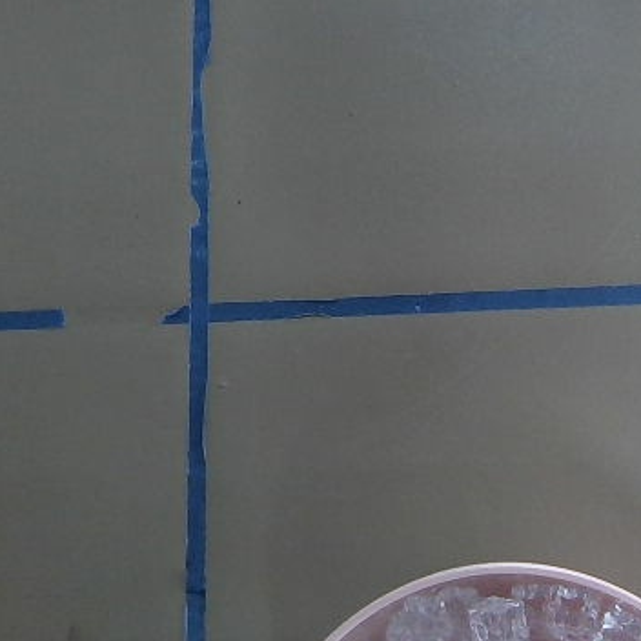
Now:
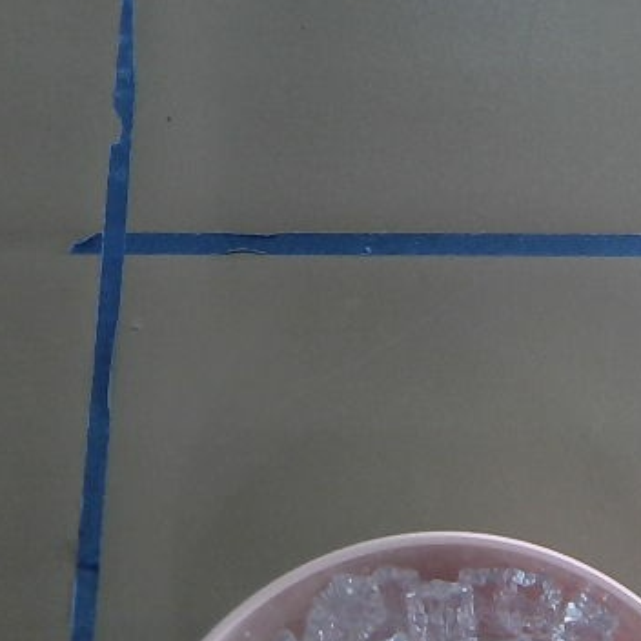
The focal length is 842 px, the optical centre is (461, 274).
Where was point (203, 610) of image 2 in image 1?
[294, 626]
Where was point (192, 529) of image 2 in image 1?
[281, 556]
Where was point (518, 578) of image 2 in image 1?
[562, 592]
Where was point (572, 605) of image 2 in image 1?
[609, 614]
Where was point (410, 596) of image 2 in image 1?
[472, 612]
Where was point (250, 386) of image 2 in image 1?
[323, 433]
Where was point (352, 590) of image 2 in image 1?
[423, 609]
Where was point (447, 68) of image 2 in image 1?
[478, 144]
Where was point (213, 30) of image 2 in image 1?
[273, 121]
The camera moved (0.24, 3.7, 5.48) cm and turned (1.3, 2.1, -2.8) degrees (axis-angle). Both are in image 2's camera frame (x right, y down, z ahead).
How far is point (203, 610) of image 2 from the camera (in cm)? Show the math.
Match in image 1: (294, 626)
Lens distortion: small
Corrected for the turn = (294, 626) rotated by (-1.3, -2.1, 2.8) degrees = (242, 642)
Shift in x = 242 - 203 = 39 px
Pixels from centre = 242 - 461 = -219 px
Depth = (focal length * move right - pixels from centre * move ahead) / shift = (842 * 0.24 - (-219) * 5.48) / 39 = (202.08 - (-1200.12)) / 39 = 1402.2 / 39 = 36.0 cm
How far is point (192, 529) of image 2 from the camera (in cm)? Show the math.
Match in image 1: (281, 556)
Lens distortion: small
Corrected for the turn = (281, 556) rotated by (-1.3, -2.1, 2.8) degrees = (233, 570)
Shift in x = 233 - 192 = 41 px
Pixels from centre = 233 - 461 = -228 px
Depth = (focal length * move right - pixels from centre * move ahead) / shift = (842 * 0.24 - (-228) * 5.48) / 41 = (202.08 - (-1249.44)) / 41 = 1451.52 / 41 = 35.4 cm
